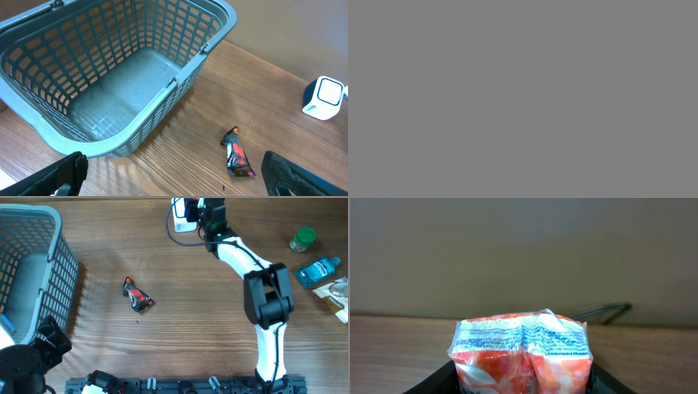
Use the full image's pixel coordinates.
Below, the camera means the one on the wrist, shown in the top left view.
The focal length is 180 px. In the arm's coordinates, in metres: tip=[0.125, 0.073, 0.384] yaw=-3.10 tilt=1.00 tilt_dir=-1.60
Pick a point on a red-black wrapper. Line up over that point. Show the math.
Red-black wrapper: pixel (238, 159)
Spot straight below the gripper: (154, 194)
Error right in the image ≈ 0.225 m
Error up in the image ≈ 0.087 m
Image right, in the arm's axes = (cos(yaw), sin(yaw)) = (cos(-3.10), sin(-3.10)) = (-0.999, -0.042)
Image up, in the arm's axes = (-sin(yaw), cos(yaw)) = (0.042, -0.999)
Move = error right × image right + error up × image up = 0.225 × (-0.999, -0.042) + 0.087 × (0.042, -0.999) = (-0.221, -0.096) m
Goal = tip + move = (0.125, 0.073) + (-0.221, -0.096) = (-0.096, -0.023) m
Distance to move = √((-0.221)² + (-0.096)²) = 0.241 m
Lined up before the move (within 0.02 m)? 0.241 ≥ 0.02, so no
